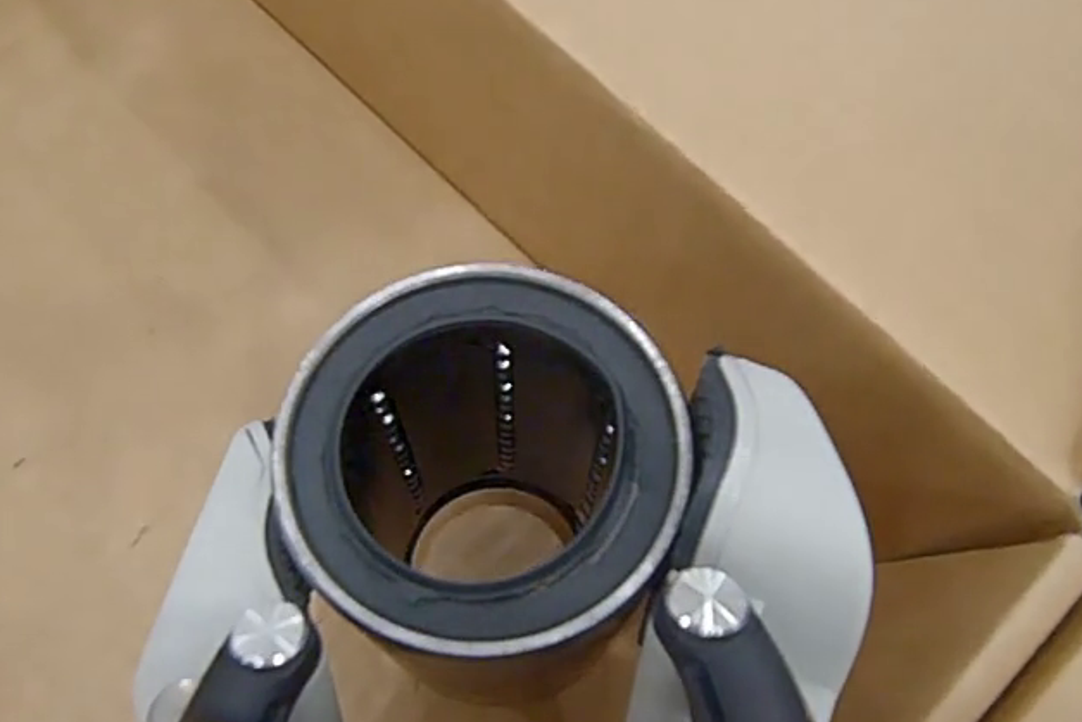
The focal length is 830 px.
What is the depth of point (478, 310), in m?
0.110
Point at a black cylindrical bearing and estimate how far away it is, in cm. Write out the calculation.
Pixel: (484, 608)
Edge pixels: (273, 461), (694, 461)
Size in the image = 694 - 273 = 421 px
Real size: about 5.2 cm
Depth = focal length * real size / size in the image = 830 * 5.2 / 421 = 10.3 cm
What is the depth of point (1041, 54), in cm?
19.1
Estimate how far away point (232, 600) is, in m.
0.096
